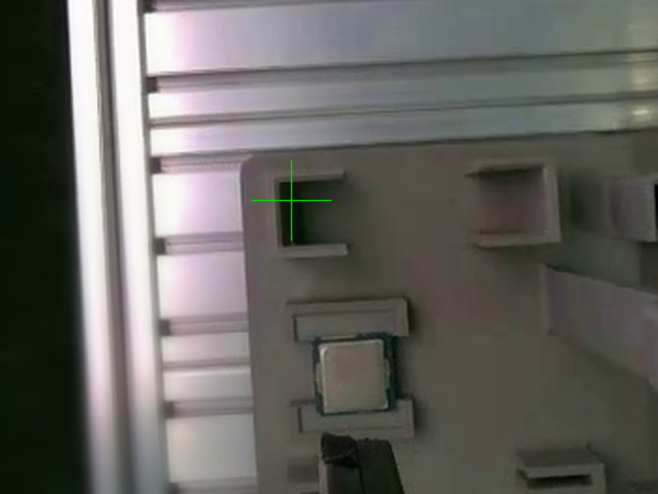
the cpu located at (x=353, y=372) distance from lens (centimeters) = 35
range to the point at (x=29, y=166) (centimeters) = 119
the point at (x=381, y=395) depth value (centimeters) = 35
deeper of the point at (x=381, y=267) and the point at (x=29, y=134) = point at (x=29, y=134)
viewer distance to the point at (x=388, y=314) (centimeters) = 35
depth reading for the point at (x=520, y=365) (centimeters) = 37
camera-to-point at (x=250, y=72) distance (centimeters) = 36
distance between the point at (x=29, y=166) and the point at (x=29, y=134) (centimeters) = 5
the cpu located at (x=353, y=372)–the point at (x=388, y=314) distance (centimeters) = 3
